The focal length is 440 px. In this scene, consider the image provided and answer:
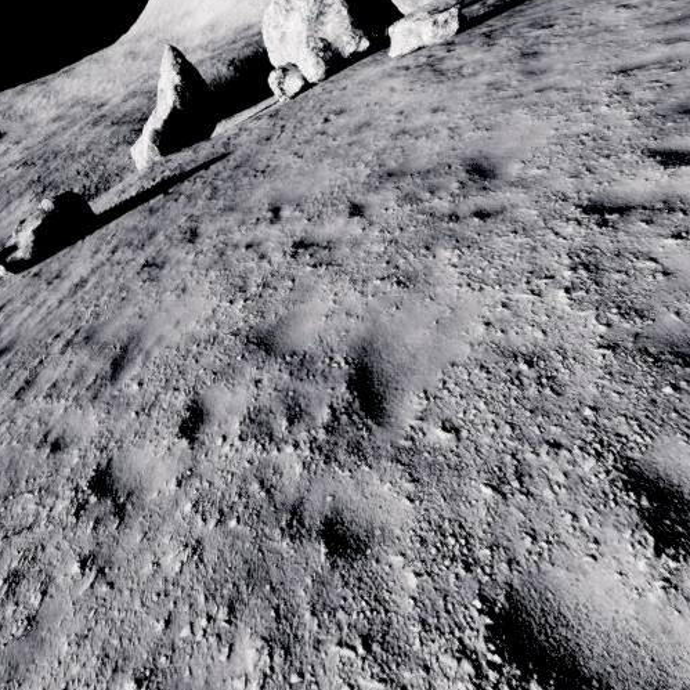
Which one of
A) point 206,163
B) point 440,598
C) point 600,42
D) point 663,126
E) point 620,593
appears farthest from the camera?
point 206,163

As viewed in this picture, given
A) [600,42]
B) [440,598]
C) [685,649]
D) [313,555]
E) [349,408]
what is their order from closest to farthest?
[685,649] → [440,598] → [313,555] → [349,408] → [600,42]

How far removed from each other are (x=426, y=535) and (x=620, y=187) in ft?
13.8

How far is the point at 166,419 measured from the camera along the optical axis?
16.1 feet

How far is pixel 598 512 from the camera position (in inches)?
97.9

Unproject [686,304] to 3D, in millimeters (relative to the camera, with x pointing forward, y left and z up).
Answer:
(3219, -2598, 306)

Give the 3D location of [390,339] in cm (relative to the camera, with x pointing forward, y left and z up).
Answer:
(436, -46, 6)

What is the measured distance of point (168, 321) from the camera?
678 centimetres

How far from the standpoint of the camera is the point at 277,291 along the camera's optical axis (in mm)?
6046

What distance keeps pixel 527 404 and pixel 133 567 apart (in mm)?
3319

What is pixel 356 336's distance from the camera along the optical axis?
4.62 meters

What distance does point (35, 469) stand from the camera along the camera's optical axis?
5.26 m

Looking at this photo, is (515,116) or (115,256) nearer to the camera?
(515,116)

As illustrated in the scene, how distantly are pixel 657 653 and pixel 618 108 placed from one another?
258 inches

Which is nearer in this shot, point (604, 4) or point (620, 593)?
point (620, 593)

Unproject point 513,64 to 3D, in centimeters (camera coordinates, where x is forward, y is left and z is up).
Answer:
(961, -375, 622)

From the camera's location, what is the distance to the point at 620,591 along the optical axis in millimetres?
2187

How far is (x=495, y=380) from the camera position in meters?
3.46

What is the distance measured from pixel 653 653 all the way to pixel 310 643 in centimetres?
180

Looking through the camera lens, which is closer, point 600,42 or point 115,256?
point 600,42

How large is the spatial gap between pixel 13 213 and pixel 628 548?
9924 cm

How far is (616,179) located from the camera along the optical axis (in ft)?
15.6

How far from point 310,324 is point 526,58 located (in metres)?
8.70
